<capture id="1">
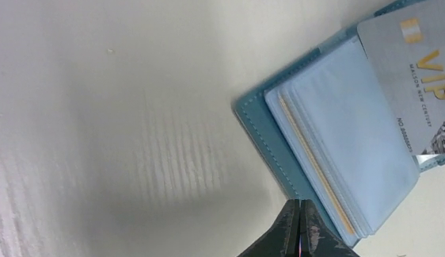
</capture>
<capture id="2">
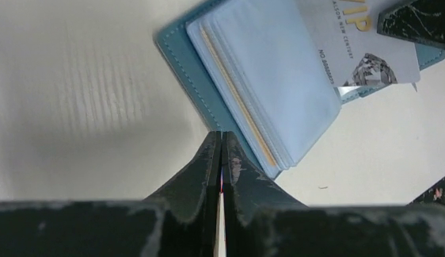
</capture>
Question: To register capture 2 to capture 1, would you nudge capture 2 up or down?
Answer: down

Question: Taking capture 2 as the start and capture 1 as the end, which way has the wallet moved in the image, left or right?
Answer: right

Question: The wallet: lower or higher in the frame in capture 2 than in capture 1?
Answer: higher

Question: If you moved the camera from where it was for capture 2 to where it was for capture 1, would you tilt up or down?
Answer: up

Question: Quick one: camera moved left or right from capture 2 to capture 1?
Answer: left

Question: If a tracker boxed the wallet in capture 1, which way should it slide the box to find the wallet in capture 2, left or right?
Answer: left

